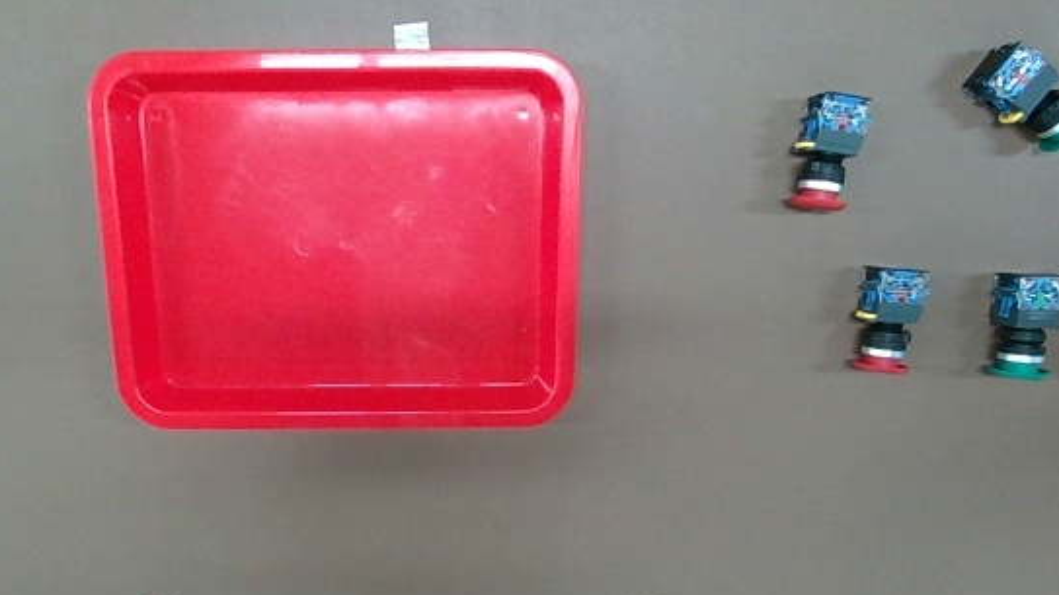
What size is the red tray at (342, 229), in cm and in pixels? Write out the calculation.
True size ~ 33.2 cm
Opposite edges: (104, 238), (578, 238)
Size in pixels = 578 - 104 = 474 px
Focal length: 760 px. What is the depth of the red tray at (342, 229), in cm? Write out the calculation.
Distance from the camera = focal length * true size / size in pixels = 760 * 33.2 / 474 = 53.2 cm
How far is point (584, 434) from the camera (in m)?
0.592
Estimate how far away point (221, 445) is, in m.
0.590
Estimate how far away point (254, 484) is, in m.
0.598
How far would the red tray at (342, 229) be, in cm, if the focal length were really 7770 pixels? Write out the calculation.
Distance from the camera = focal length * true size / size in pixels = 7770 * 33.2 / 474 = 544.2 cm
